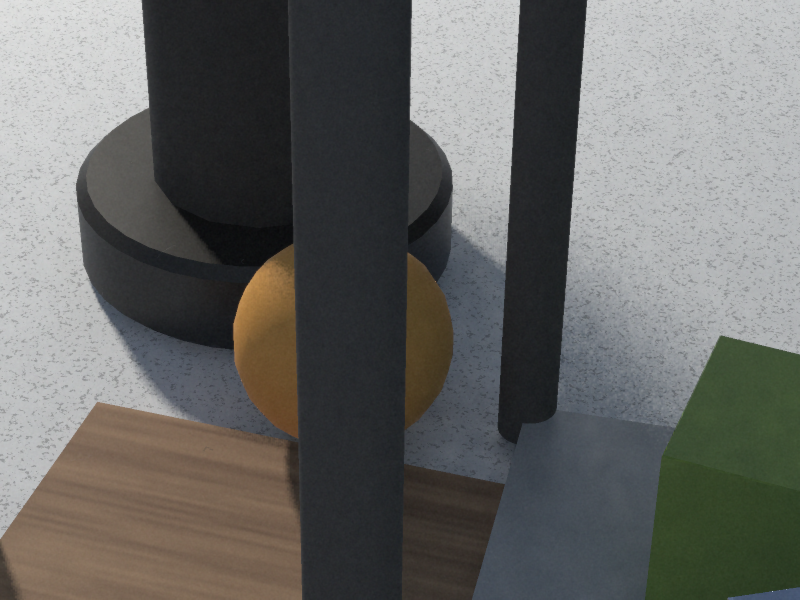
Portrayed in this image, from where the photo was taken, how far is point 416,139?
708 millimetres

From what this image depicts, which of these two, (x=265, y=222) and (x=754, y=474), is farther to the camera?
(x=265, y=222)

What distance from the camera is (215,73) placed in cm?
62.5

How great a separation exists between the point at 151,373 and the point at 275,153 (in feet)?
0.281

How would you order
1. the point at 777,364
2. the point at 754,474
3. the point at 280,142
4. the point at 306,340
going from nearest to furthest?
the point at 306,340 → the point at 754,474 → the point at 777,364 → the point at 280,142

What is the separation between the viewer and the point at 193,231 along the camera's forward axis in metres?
0.654

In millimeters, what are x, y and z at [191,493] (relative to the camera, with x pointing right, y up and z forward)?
(-65, -60, 591)

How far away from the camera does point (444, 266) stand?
691 millimetres

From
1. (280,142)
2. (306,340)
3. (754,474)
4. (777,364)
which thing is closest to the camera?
(306,340)

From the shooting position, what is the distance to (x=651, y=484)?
1.913ft

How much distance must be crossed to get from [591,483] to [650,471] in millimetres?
20

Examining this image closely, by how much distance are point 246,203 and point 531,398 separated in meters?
0.125

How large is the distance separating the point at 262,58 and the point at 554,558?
0.190 meters

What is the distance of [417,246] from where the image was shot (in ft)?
2.168

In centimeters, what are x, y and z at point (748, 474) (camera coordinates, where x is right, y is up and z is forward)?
(9.1, -4.5, 49.5)

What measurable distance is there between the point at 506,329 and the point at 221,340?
111 mm

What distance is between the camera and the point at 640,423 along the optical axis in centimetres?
60.8

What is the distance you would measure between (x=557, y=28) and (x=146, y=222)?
192mm

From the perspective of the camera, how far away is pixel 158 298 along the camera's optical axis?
65.0cm

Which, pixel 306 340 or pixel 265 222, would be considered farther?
pixel 265 222

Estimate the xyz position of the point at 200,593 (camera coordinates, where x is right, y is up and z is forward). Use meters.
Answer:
(-0.058, -0.085, 0.554)

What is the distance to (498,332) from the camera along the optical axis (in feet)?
2.190

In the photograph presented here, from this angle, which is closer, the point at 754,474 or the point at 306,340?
the point at 306,340
